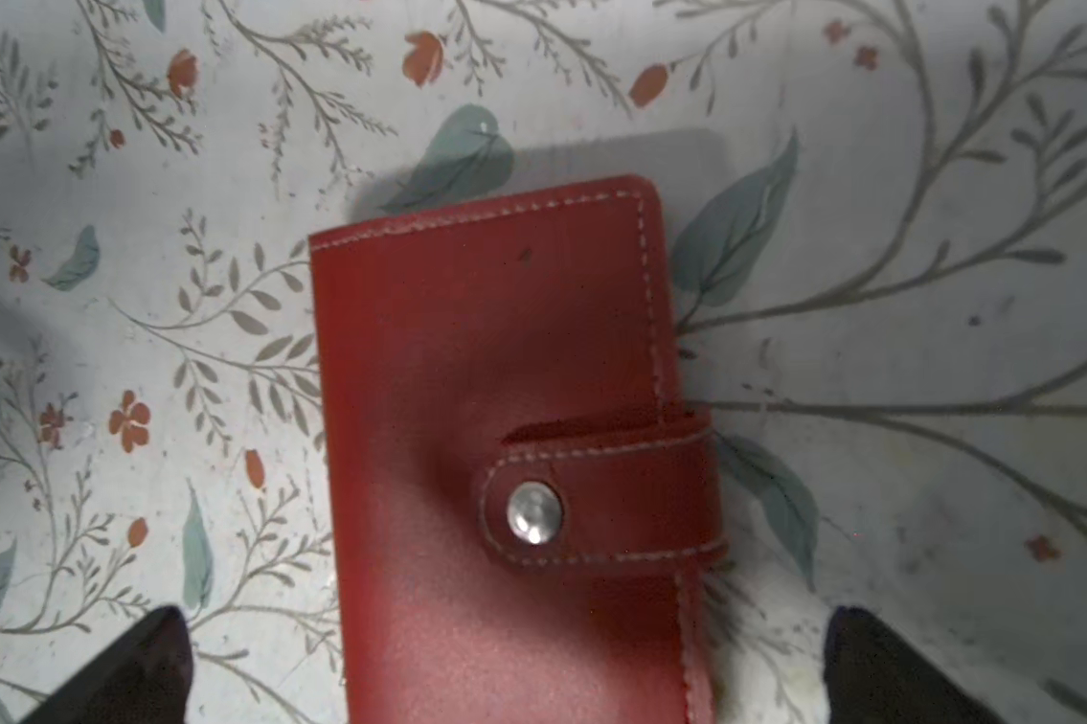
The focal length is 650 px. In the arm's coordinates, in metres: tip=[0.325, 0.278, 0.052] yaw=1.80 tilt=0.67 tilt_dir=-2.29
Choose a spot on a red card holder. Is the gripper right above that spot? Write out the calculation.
Red card holder: at (529, 671)
Going straight down, the gripper lands at: (553, 592)
Error right in the image ~ -0.004 m
Error up in the image ~ -0.014 m
Image right, in the arm's axes = (cos(yaw), sin(yaw)) = (cos(1.80), sin(1.80)) = (-0.227, 0.974)
Image up, in the arm's axes = (-sin(yaw), cos(yaw)) = (-0.974, -0.227)
Move = error right * image right + error up * image up = -0.004 * (-0.227, 0.974) + (-0.014) * (-0.974, -0.227) = (0.015, -0.001) m
New position = tip + move = (0.325, 0.278) + (0.015, -0.001) = (0.340, 0.277) m
Distance to move = sqrt(0.015**2 + (-0.001)**2) = 0.015 m
Lined up (within 0.02 m)? 0.015 < 0.02, so yes
